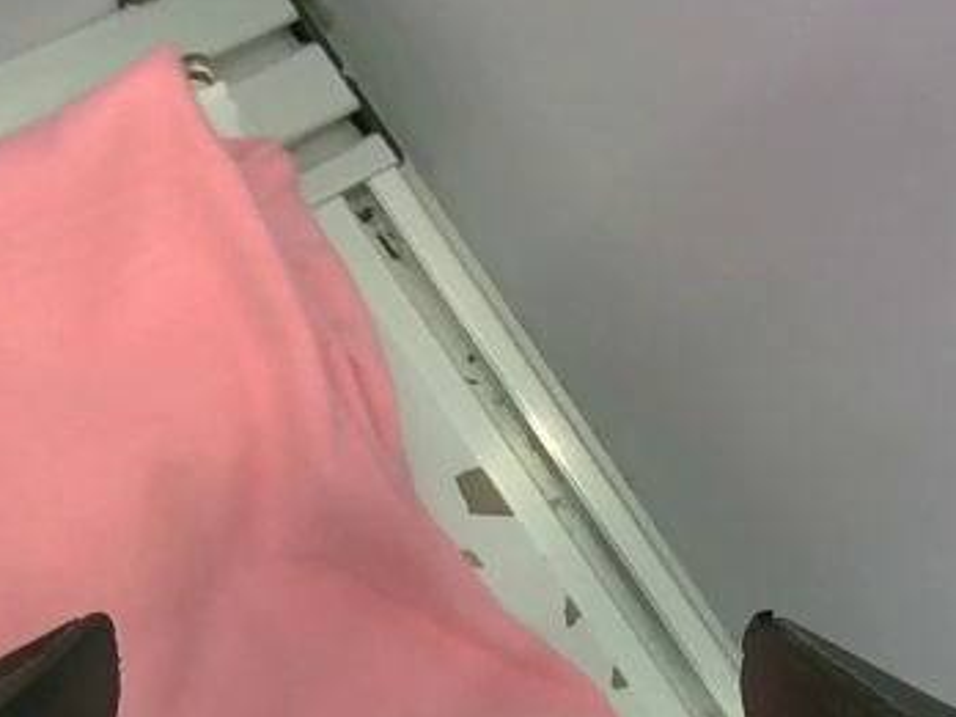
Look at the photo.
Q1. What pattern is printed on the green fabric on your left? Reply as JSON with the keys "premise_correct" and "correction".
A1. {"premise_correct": false, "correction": "The fabric is pink, not green, and no printed pattern is visible on it."}

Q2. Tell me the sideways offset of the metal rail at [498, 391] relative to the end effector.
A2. Maybe 17 millimeters to the right.

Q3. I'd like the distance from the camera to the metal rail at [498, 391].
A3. About 284 millimeters.

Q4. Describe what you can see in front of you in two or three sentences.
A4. A large piece of pink fabric covers much of the left side of the view, lying over a pale surface with brown angular flecks. Pale rails run diagonally beside it, next to a plain grey surface on the right. Dark gripper tips show at the two lower corners.

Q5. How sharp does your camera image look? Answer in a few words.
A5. Soft and slightly blurry.

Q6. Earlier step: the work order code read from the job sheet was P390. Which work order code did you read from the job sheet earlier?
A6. The work order code was P390.

